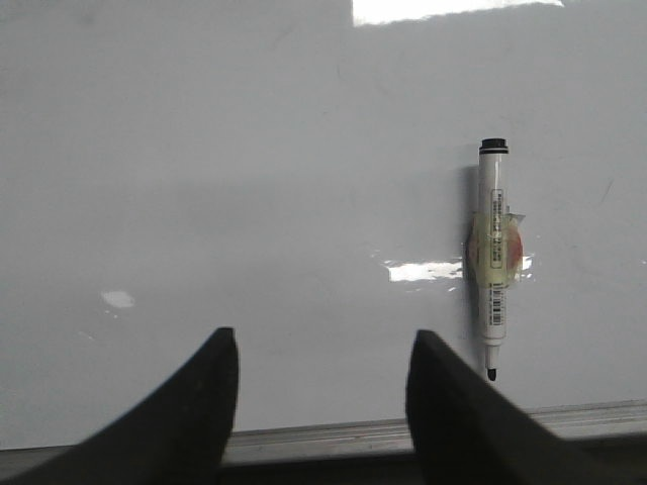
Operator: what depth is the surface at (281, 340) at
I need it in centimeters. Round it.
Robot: 31
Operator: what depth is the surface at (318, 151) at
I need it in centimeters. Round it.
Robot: 31
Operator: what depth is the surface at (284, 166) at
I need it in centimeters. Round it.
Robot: 31
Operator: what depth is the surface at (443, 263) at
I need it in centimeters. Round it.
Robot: 31
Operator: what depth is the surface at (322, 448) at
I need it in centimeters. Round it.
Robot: 30
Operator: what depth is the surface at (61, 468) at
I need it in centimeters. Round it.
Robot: 6
